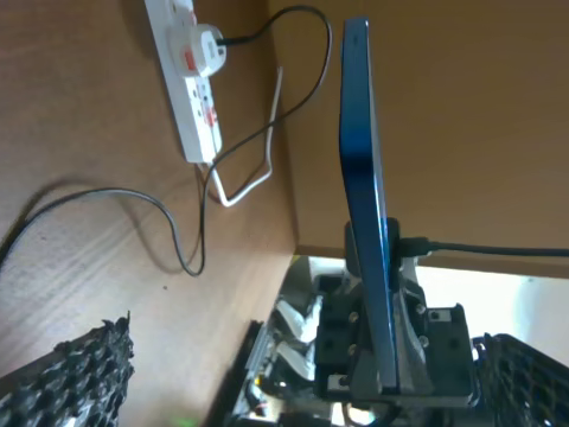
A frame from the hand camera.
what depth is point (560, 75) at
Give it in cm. It's roughly 64.7 cm from the lens.
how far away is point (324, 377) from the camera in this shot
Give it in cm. About 25.4 cm from the camera.
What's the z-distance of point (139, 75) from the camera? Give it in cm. Point (139, 75) sits about 39.3 cm away.
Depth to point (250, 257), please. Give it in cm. Around 68.8 cm.
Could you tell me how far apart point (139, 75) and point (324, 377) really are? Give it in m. I get 0.330 m.
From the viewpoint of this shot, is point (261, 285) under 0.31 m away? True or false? False.
